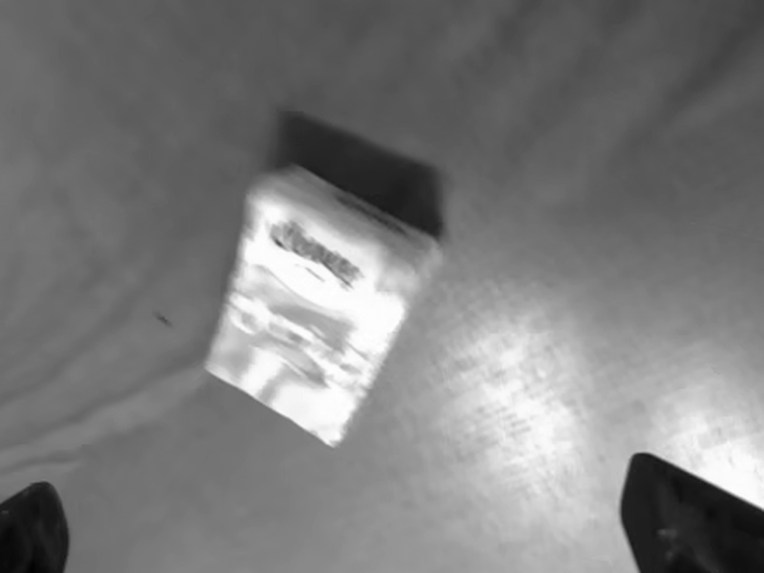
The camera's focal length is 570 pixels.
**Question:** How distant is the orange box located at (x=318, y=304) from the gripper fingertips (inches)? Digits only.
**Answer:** 3.2

